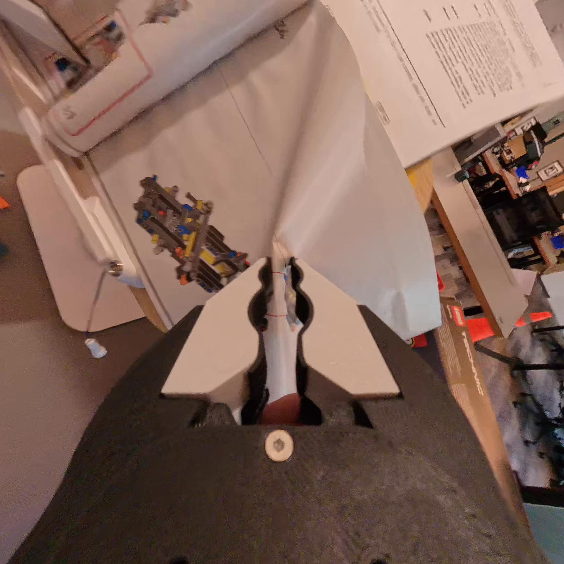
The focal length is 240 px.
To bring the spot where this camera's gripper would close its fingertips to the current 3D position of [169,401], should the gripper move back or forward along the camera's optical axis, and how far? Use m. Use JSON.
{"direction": "back", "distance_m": 0.091}

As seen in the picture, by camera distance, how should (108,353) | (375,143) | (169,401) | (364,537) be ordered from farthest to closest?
(108,353) > (375,143) > (169,401) > (364,537)

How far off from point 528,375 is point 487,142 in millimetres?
3517

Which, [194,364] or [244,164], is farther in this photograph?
[244,164]

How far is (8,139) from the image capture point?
295 millimetres

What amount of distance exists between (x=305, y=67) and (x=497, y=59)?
152 millimetres

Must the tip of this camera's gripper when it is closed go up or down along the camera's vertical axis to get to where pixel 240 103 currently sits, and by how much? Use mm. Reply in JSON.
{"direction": "up", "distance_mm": 103}

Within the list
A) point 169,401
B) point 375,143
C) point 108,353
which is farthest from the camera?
point 108,353

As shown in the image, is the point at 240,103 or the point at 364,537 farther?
the point at 240,103

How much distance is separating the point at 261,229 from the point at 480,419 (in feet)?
0.809

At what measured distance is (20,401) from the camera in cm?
23.5

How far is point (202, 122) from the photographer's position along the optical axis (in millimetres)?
160

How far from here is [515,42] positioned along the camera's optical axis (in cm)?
19.0

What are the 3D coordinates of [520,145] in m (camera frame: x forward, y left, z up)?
(3.182, -3.201, 1.835)

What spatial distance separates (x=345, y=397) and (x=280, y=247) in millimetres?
103

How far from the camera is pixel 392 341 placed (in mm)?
79

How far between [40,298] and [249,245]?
27.5 centimetres

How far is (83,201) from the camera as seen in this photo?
0.161 metres

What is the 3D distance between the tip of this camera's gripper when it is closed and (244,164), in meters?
0.069

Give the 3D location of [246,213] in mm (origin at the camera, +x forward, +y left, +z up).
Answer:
(160, 24, 46)

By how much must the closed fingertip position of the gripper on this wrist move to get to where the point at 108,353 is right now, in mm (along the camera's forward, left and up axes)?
(133, 209, -101)

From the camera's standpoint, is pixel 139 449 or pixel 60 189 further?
pixel 60 189

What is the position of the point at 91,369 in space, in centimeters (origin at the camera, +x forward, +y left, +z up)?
(27.2, 21.9, -10.0)

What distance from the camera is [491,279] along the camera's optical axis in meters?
1.259

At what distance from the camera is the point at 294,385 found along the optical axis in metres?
0.178

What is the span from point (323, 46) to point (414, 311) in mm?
190

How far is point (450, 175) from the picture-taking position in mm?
1456
